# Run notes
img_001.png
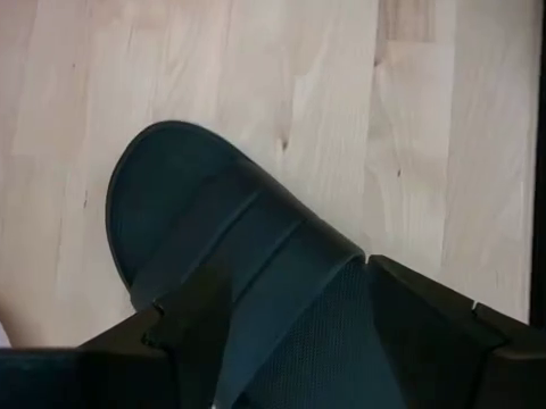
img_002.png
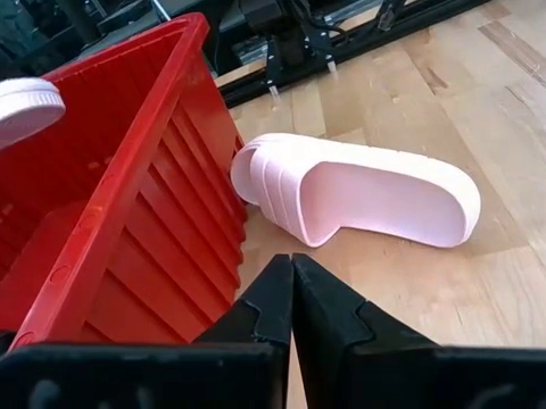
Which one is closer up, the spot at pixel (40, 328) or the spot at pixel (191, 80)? the spot at pixel (40, 328)
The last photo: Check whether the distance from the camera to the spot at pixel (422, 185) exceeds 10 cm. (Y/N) Y
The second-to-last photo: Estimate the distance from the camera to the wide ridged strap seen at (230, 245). 17.9 cm
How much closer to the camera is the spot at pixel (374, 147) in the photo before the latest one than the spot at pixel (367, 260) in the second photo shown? 11.8 cm
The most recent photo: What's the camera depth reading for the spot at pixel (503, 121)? 40.0 cm
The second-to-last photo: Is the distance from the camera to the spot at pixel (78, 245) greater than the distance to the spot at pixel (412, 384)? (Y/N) Y
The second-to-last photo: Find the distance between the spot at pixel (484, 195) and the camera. 22.4 cm
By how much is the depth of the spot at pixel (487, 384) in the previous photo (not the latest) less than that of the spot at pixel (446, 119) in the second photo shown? 38.8 cm
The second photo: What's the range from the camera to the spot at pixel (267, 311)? 6.9 cm
